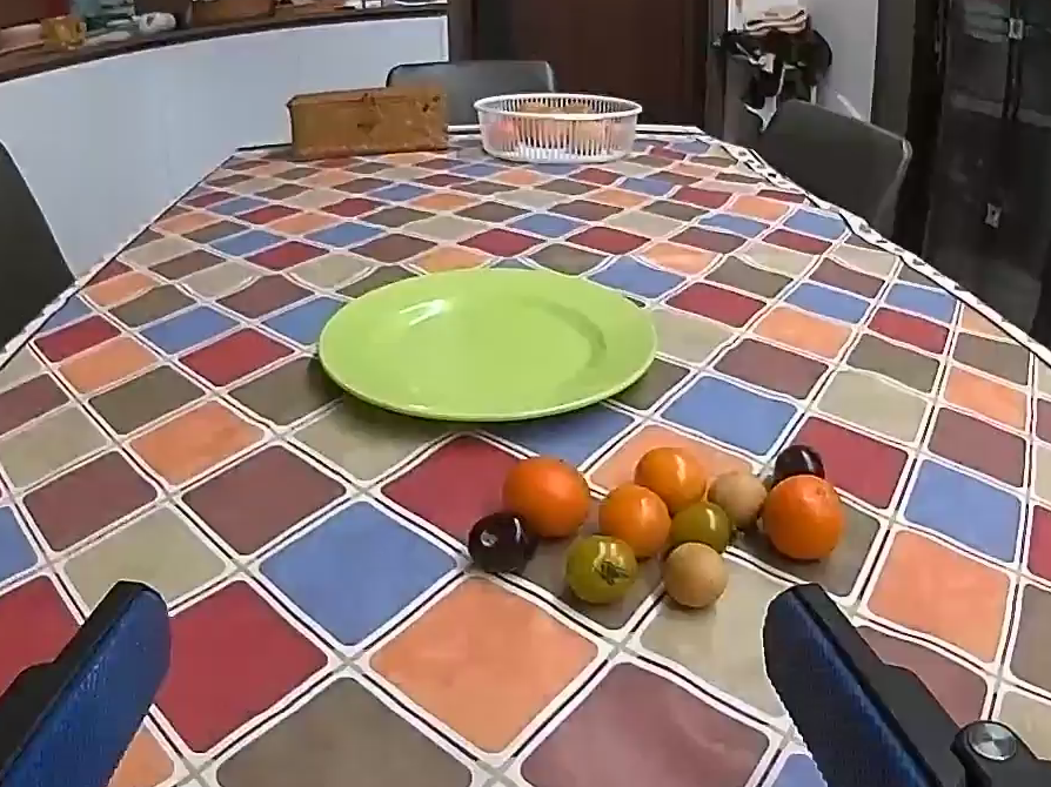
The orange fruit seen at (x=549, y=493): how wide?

About 1.5 in, judging by the image.

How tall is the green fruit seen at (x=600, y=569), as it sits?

It stands 1.0 in high.

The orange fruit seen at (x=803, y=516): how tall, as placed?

I'd say 1.3 in.

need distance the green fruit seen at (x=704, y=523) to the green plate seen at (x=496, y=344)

Somewhere around 8.9 in.

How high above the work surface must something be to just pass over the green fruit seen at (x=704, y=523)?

It reaches 0.9 in.

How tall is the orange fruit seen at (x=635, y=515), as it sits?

It's 1.1 in tall.

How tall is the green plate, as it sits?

It stands 0.7 in high.

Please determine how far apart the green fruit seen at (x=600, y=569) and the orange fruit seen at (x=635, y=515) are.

Straight line: 1.4 in.

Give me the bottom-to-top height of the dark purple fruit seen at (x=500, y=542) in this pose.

Its top is 0.9 in up.

